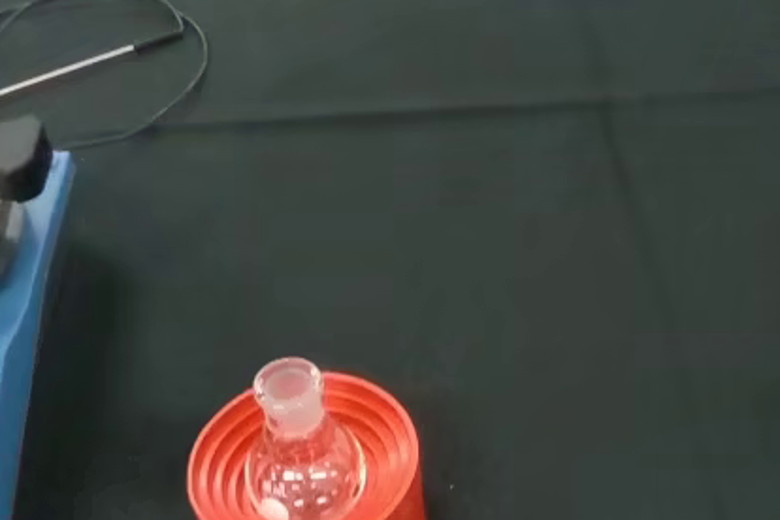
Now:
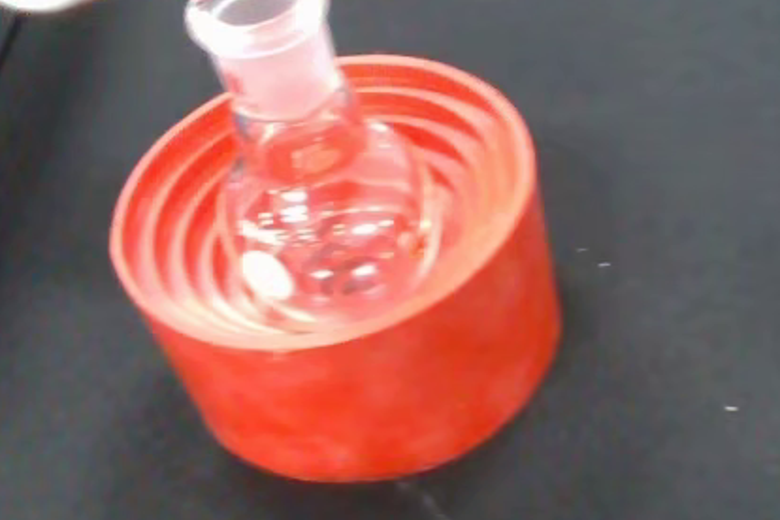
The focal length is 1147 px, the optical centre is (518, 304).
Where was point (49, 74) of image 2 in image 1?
[88, 338]
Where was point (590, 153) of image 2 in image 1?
[442, 412]
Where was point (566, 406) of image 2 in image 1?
out of view
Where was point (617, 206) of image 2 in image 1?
[457, 448]
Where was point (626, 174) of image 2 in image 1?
[463, 427]
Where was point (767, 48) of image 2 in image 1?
[545, 345]
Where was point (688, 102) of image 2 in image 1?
[499, 380]
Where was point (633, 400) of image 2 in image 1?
out of view
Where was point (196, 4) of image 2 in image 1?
[254, 381]
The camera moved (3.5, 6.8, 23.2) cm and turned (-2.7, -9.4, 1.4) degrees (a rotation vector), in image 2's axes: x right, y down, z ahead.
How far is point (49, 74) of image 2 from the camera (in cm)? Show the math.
Same point in image 1: (88, 338)
Lens distortion: small
With the camera's turn undone = (88, 338) rotated by (2.7, 9.4, -1.4) degrees = (292, 291)
Parallax in x = 292 - 49 = 243 px
Pixels from centre = 292 - 518 = -226 px
Depth = (focal length × move right - pixels from centre × move ahead) / parallax = (1147 × 3.5 - (-226) × 23.2) / 243 = (4014.5 - (-5243.2)) / 243 = 9257.7 / 243 = 38.1 cm
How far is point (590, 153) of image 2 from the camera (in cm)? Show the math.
Same point in image 1: (442, 412)
Lens distortion: small
With the camera's turn undone = (442, 412) rotated by (2.7, 9.4, -1.4) degrees = (633, 357)
Parallax in y = 357 - 153 = 204 px
Pixels from centre = 357 - 304 = 53 px
Depth = (focal length × move down - pixels from centre × move ahead) / parallax = (1147 × 6.8 - 53 × 23.2) / 204 = (7799.6 - 1229.6) / 204 = 6570 / 204 = 32.2 cm
